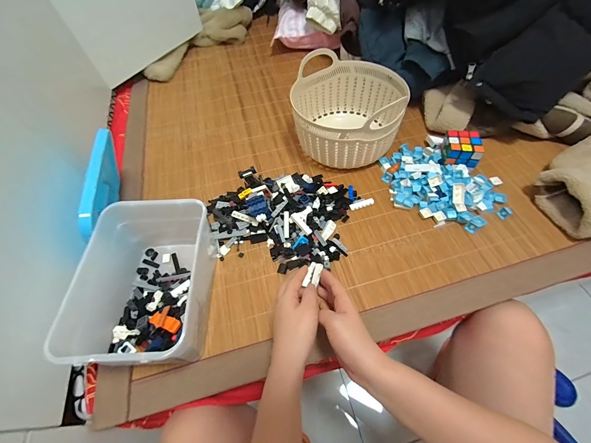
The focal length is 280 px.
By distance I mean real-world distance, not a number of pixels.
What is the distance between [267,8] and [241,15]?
146 mm

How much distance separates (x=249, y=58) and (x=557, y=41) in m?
0.741

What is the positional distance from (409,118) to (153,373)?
28.15 inches

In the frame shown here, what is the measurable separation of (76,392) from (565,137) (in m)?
0.970

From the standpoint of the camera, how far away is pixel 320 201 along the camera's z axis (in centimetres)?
53.1

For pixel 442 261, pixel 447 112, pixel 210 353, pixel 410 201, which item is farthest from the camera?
pixel 447 112

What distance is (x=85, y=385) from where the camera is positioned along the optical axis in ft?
1.367

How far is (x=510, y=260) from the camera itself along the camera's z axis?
0.463m

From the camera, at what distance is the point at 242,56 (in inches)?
34.24

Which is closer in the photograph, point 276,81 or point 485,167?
point 485,167

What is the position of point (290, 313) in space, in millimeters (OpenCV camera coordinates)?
(-6, 119, 372)

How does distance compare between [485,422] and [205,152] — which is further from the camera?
[205,152]

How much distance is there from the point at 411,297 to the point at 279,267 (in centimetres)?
21.7

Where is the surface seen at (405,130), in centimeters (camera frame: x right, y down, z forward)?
(26.6, -22.1, 67.1)

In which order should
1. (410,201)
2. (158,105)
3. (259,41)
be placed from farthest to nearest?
(259,41) > (158,105) > (410,201)

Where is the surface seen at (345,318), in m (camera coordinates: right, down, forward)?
(0.061, 0.117, 0.347)

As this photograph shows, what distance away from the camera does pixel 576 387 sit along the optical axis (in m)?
0.764

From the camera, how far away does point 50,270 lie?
0.418 meters

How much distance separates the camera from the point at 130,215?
0.442m

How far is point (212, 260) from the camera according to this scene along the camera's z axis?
0.497 m

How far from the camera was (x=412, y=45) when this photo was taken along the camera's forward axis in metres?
0.599

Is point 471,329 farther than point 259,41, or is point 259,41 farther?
point 259,41

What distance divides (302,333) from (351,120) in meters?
0.523
